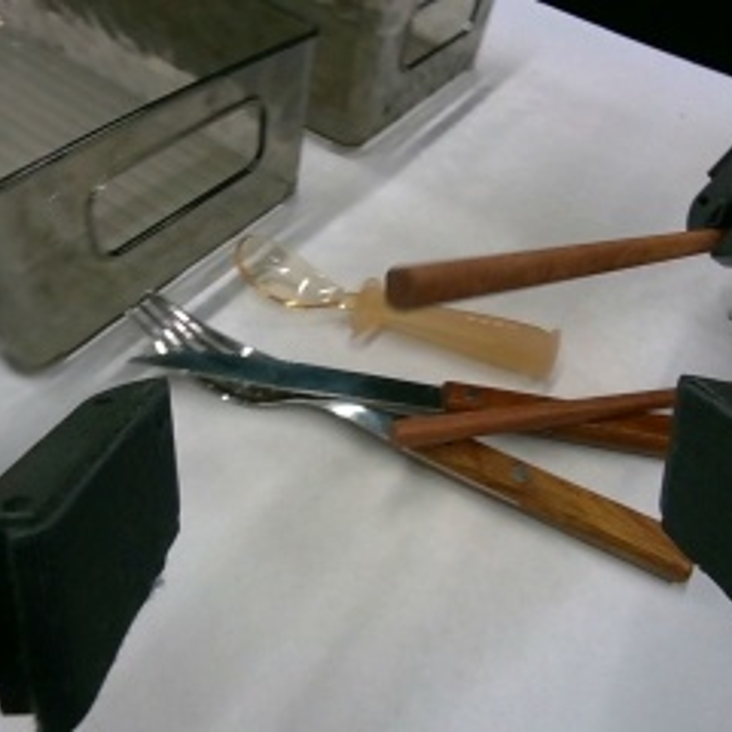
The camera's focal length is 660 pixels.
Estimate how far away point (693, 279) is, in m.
0.32
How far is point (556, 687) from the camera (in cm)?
18.6
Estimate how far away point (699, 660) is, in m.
0.20
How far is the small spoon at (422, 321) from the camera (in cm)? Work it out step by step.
Real size ≈ 13.4 cm
Endpoints: (235, 262), (555, 363)
Apparent size = √((555 - 235)² + (363 - 262)²) = 336 px
Depth = focal length × real size / apparent size = 660 × 13.4 / 336 = 26.3 cm
